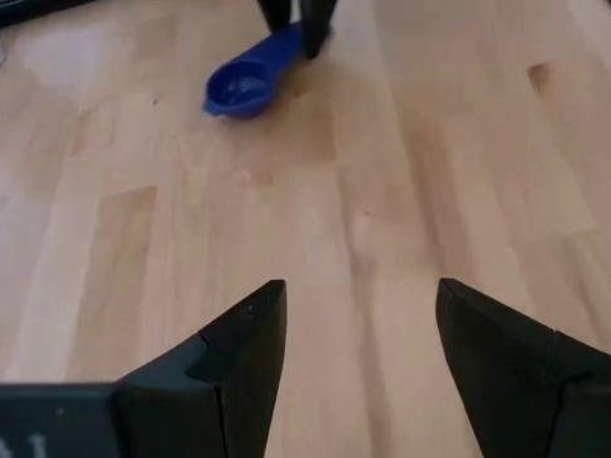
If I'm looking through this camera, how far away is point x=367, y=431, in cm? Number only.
19.9
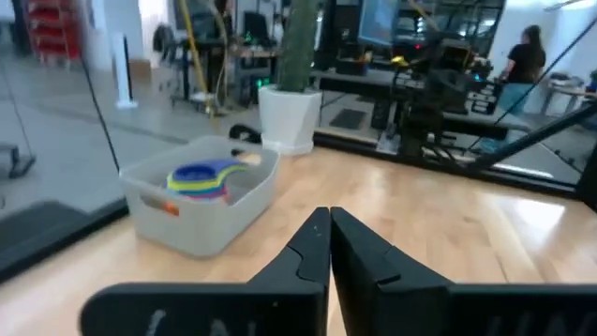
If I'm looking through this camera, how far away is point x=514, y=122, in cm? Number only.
95.2
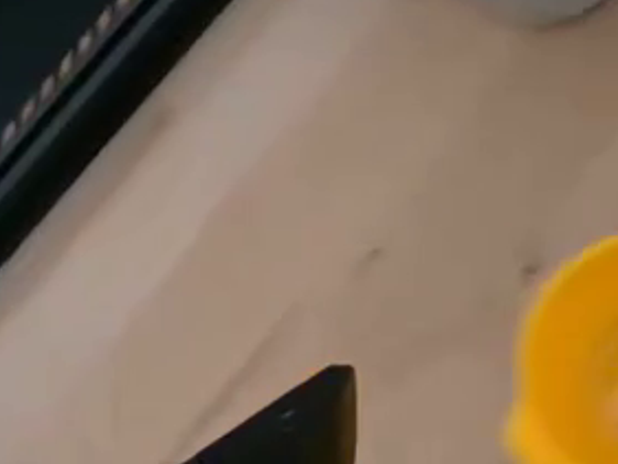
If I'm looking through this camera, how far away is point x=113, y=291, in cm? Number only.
27.5
